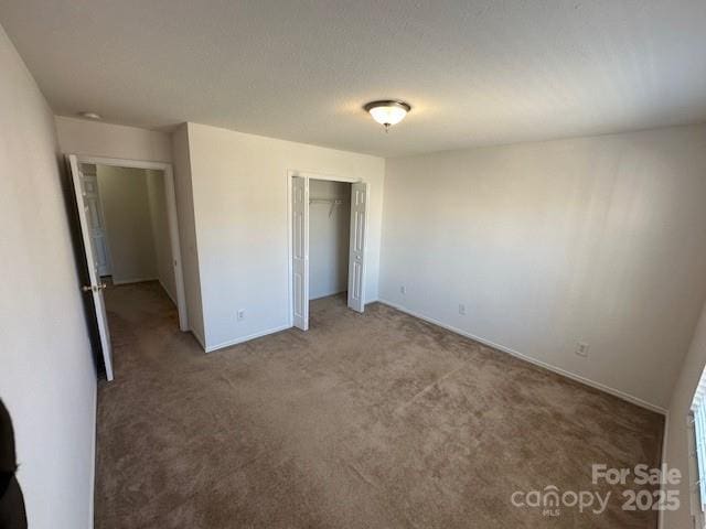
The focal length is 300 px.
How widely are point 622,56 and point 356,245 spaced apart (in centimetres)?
345

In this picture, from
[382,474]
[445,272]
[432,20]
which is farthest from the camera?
[445,272]

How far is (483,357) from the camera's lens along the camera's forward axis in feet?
11.1

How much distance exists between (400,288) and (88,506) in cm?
384

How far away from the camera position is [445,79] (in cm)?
163

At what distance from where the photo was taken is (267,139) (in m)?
3.28

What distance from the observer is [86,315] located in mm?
2812

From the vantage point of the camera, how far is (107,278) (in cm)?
557

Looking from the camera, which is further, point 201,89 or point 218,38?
point 201,89

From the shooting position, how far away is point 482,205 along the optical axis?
3.52 metres

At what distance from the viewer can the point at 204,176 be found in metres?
2.91

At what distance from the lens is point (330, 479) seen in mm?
1871

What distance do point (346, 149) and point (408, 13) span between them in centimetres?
289

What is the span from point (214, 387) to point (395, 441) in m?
1.65

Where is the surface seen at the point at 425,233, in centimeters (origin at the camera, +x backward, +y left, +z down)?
(-416, -100, -44)

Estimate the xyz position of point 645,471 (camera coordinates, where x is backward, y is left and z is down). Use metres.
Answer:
(-2.02, -1.97, 1.39)

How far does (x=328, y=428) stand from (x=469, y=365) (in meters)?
1.71

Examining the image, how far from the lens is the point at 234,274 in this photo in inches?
132

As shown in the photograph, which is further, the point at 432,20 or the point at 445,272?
the point at 445,272

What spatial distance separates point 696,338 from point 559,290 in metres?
0.97

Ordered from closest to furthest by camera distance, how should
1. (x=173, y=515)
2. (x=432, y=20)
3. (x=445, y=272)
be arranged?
1. (x=432, y=20)
2. (x=173, y=515)
3. (x=445, y=272)

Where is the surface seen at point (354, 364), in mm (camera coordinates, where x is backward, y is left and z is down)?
(-3166, -17, 1055)
